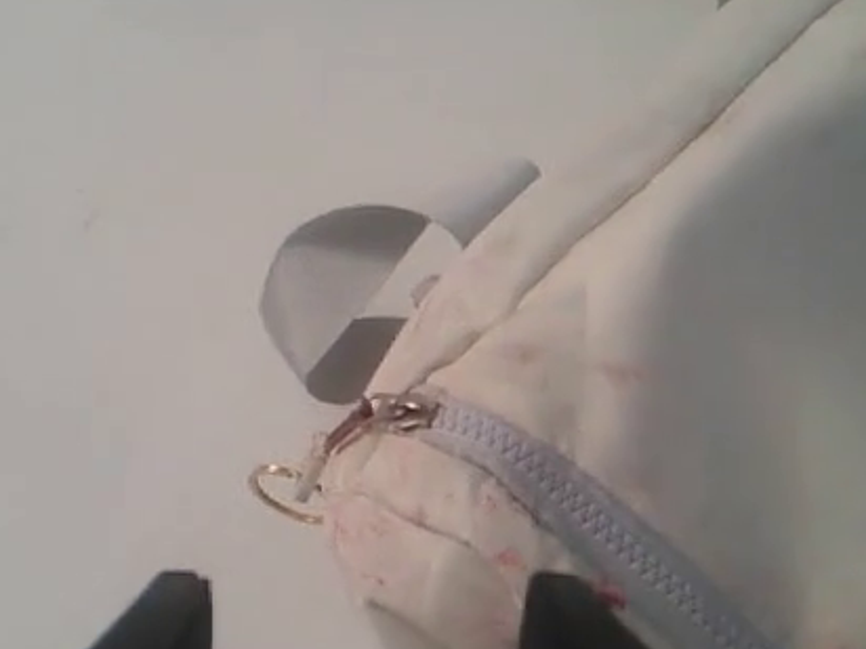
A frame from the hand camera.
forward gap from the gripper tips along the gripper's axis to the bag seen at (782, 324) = 165mm.
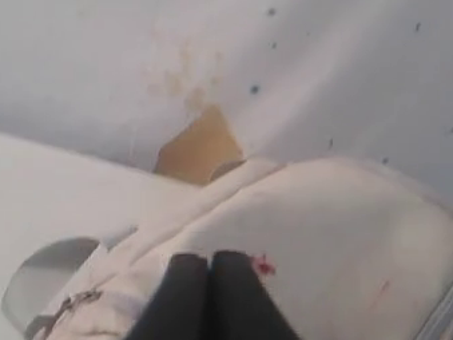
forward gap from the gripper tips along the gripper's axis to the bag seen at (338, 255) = 350mm.
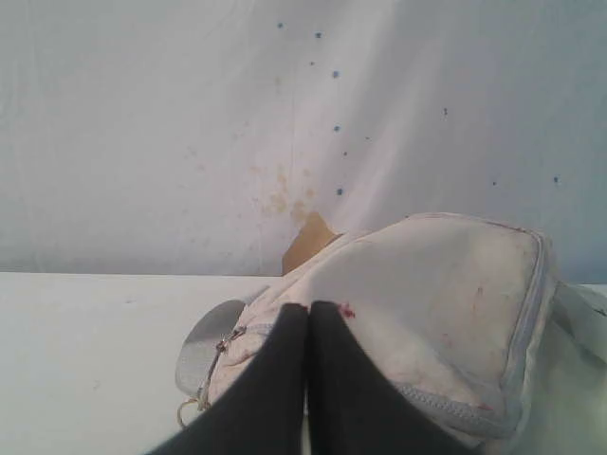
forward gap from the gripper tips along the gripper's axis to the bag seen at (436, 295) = 241mm.
